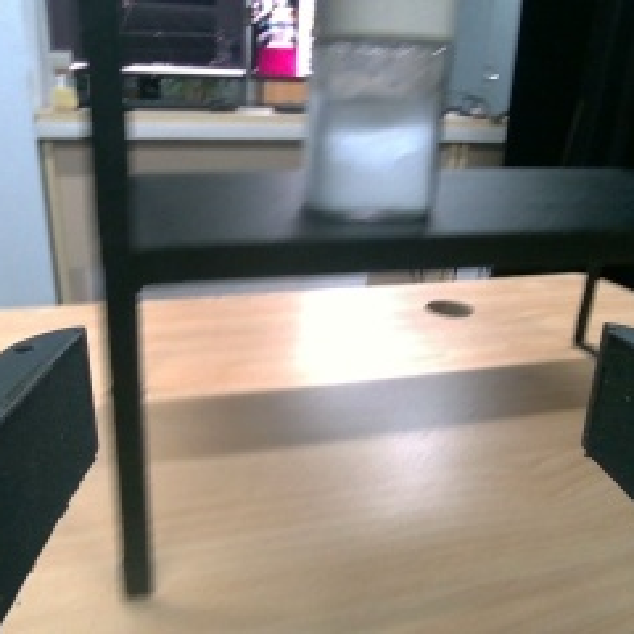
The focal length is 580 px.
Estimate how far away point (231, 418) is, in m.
0.398
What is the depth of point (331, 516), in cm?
30.7
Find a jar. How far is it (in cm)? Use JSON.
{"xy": [384, 38], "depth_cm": 23.2}
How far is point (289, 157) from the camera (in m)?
1.674
